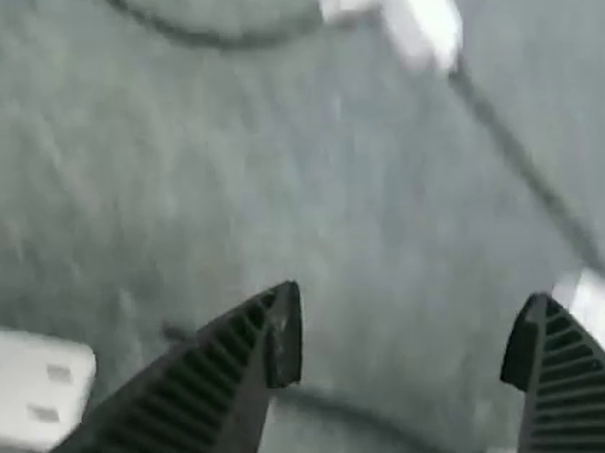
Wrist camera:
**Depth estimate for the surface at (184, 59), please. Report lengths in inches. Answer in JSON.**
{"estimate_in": 10.5}

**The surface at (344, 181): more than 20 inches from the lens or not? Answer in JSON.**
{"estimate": false}

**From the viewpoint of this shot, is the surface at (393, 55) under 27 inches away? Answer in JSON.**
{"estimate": true}

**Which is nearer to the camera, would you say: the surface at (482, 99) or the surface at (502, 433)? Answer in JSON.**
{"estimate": "surface at (502, 433)"}

